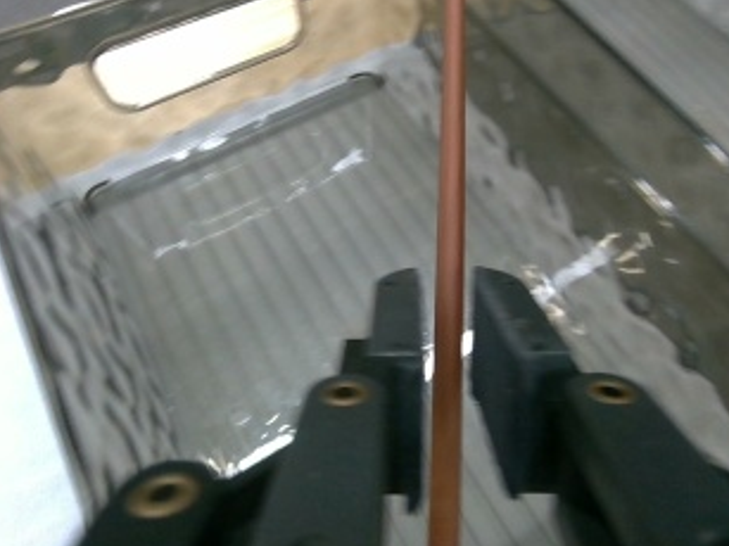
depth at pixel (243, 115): 24.5 centimetres.
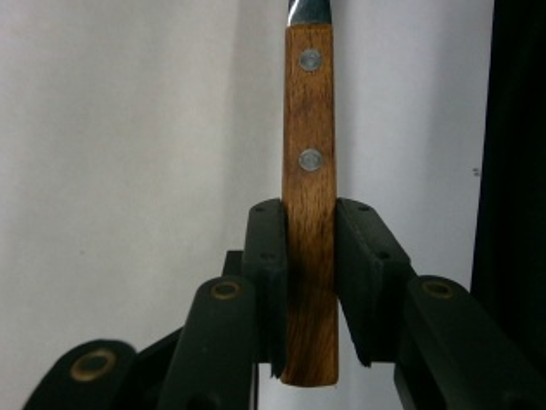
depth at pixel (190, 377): 4.7 centimetres.
